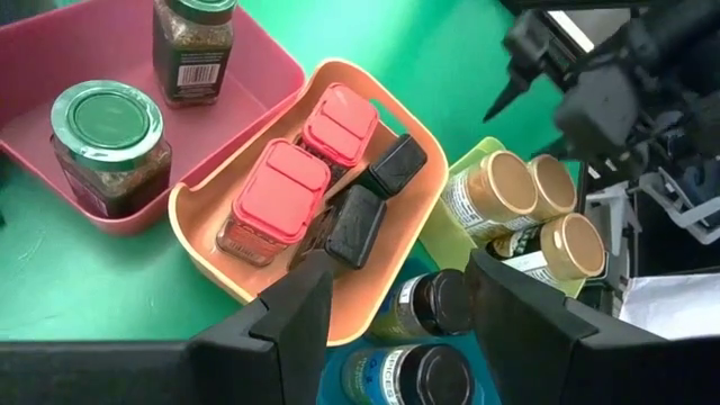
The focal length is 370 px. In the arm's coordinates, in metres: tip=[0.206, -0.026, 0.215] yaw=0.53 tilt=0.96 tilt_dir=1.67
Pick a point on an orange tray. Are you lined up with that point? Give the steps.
Orange tray: pixel (200, 201)
Spot straight below the gripper: (233, 345)
Gap right in the image ~ -0.047 m
Gap up in the image ~ 0.088 m
Image right, in the arm's axes = (cos(yaw), sin(yaw)) = (cos(0.53), sin(0.53)) = (0.863, 0.506)
Image up, in the arm's axes = (-sin(yaw), cos(yaw)) = (-0.506, 0.863)
Move = gap right * image right + gap up * image up = -0.047 * (0.863, 0.506) + 0.088 * (-0.506, 0.863) = (-0.085, 0.052) m
Target = tip + move = (0.206, -0.026) + (-0.085, 0.052) = (0.121, 0.026) m
Length of the move = sqrt((-0.085)**2 + 0.052**2) = 0.100 m
Lined up (within 0.02 m)? 0.100 >= 0.02, so no
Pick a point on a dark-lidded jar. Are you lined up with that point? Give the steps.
Dark-lidded jar: pixel (114, 152)
Spot straight below the gripper: (233, 345)
Gap right in the image ~ -0.094 m
Gap up in the image ~ 0.068 m
Image right, in the arm's axes = (cos(yaw), sin(yaw)) = (cos(0.53), sin(0.53)) = (0.863, 0.506)
Image up, in the arm's axes = (-sin(yaw), cos(yaw)) = (-0.506, 0.863)
Move = gap right * image right + gap up * image up = -0.094 * (0.863, 0.506) + 0.068 * (-0.506, 0.863) = (-0.116, 0.011) m
Target = tip + move = (0.206, -0.026) + (-0.116, 0.011) = (0.090, -0.015) m
Length of the move = sqrt((-0.116)**2 + 0.011**2) = 0.117 m
Lined up (within 0.02 m)? 0.117 >= 0.02, so no
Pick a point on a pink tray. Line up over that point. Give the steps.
Pink tray: pixel (83, 43)
Spot straight below the gripper: (233, 345)
Gap right in the image ~ -0.144 m
Gap up in the image ~ 0.181 m
Image right, in the arm's axes = (cos(yaw), sin(yaw)) = (cos(0.53), sin(0.53)) = (0.863, 0.506)
Image up, in the arm's axes = (-sin(yaw), cos(yaw)) = (-0.506, 0.863)
Move = gap right * image right + gap up * image up = -0.144 * (0.863, 0.506) + 0.181 * (-0.506, 0.863) = (-0.216, 0.083) m
Target = tip + move = (0.206, -0.026) + (-0.216, 0.083) = (-0.010, 0.057) m
Length of the move = sqrt((-0.216)**2 + 0.083**2) = 0.231 m
Lined up already (within 0.02 m)? 0.231 >= 0.02, so no
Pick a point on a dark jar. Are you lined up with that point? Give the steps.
Dark jar: pixel (403, 375)
Spot straight below the gripper: (233, 345)
Gap right in the image ~ 0.077 m
Gap up in the image ~ -0.022 m
Image right, in the arm's axes = (cos(yaw), sin(yaw)) = (cos(0.53), sin(0.53)) = (0.863, 0.506)
Image up, in the arm's axes = (-sin(yaw), cos(yaw)) = (-0.506, 0.863)
Move = gap right * image right + gap up * image up = 0.077 * (0.863, 0.506) + (-0.022) * (-0.506, 0.863) = (0.078, 0.020) m
Target = tip + move = (0.206, -0.026) + (0.078, 0.020) = (0.284, -0.006) m
Length of the move = sqrt(0.078**2 + 0.020**2) = 0.081 m
Lined up (within 0.02 m)? 0.081 >= 0.02, so no
